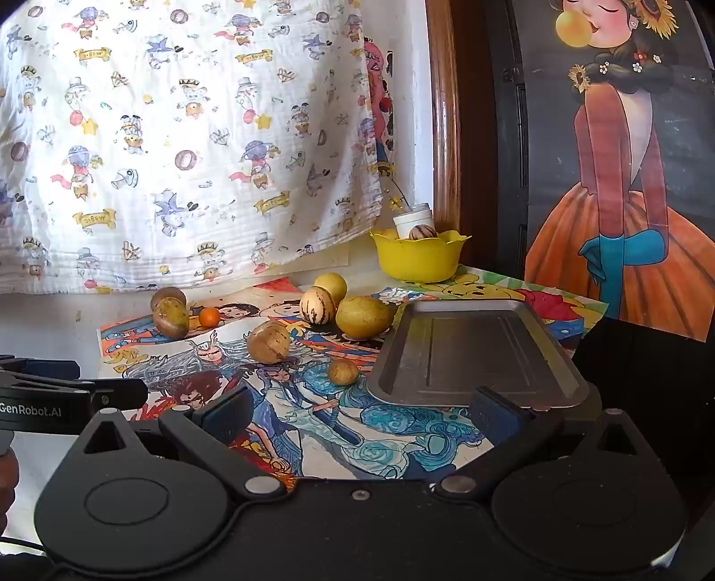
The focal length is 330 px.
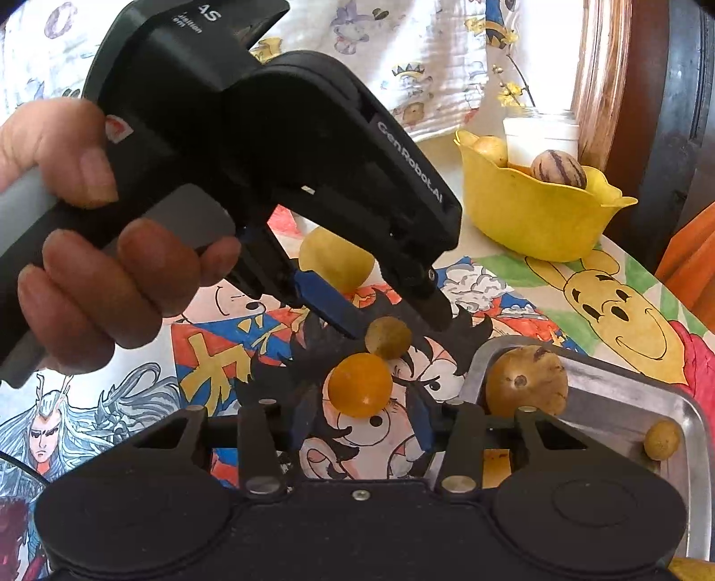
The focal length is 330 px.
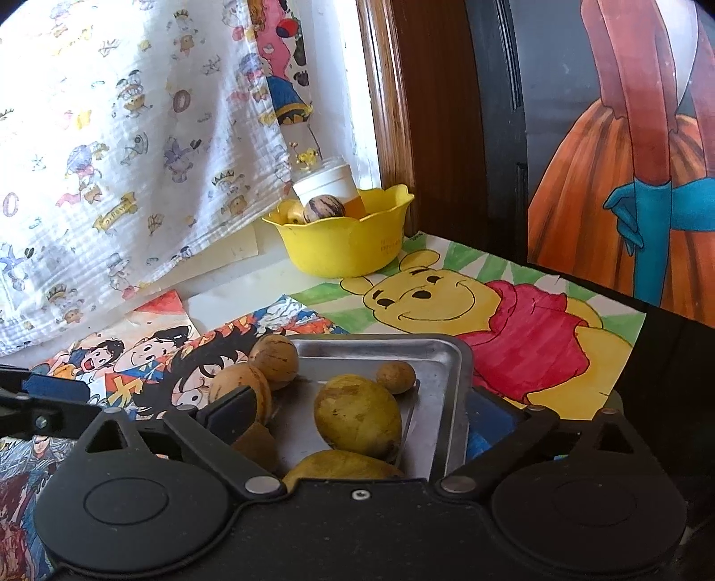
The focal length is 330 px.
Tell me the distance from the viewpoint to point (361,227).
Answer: 39.3 centimeters
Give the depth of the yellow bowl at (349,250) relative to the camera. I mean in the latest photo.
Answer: 41.5 centimeters
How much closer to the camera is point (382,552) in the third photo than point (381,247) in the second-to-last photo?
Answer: 8.2 centimeters
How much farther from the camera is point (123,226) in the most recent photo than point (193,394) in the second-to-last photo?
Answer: 18.7 centimeters
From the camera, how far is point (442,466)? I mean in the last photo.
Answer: 17.9 centimeters
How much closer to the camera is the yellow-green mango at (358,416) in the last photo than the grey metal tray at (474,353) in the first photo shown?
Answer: 19.0 centimeters
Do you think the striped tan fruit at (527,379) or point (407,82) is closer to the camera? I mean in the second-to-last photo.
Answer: the striped tan fruit at (527,379)
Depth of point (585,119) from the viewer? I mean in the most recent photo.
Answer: 40.9 centimeters
